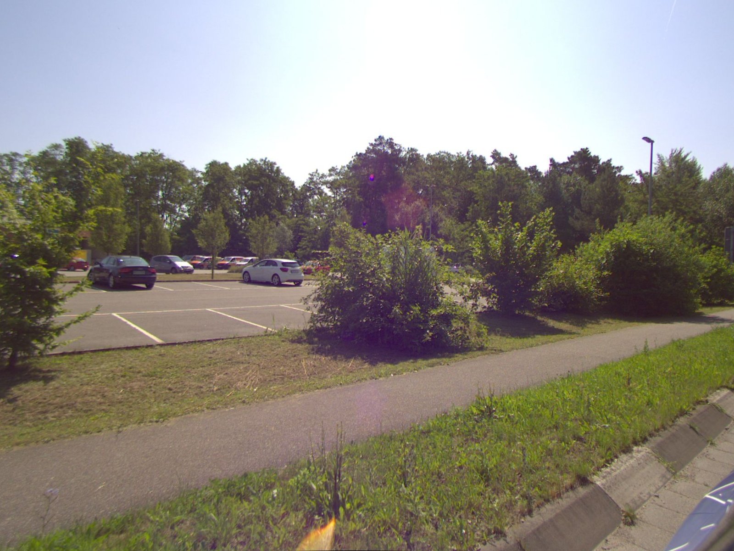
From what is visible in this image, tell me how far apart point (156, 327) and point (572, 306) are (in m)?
14.3

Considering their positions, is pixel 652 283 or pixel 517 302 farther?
pixel 652 283

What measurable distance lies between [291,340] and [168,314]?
5.02 m

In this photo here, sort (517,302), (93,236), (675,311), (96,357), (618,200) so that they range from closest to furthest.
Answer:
(96,357) → (517,302) → (675,311) → (93,236) → (618,200)

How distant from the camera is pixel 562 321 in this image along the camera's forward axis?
49.0 ft

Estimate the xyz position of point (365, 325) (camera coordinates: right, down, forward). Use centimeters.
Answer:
(-4, 104, 984)

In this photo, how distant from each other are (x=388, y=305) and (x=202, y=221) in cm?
2381

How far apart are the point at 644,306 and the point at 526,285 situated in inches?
286

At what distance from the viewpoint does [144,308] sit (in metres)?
13.6

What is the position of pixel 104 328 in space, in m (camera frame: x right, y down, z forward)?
(-5.93, 1.15, 10.13)

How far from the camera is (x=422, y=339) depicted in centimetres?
999

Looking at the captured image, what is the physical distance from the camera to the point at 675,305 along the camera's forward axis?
61.1ft

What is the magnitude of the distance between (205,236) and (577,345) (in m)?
25.5

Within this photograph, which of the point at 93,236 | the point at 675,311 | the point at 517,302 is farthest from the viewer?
the point at 93,236

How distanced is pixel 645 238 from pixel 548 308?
220 inches

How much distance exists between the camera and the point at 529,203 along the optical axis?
59334 mm

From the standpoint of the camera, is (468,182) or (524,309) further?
(468,182)

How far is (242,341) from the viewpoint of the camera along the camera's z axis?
9185mm

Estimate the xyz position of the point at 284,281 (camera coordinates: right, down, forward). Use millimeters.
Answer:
(-4593, 317, 25229)

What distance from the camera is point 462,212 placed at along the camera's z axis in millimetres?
69821

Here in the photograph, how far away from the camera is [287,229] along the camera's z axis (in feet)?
254

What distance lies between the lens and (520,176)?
2407 inches

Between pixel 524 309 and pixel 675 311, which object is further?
pixel 675 311
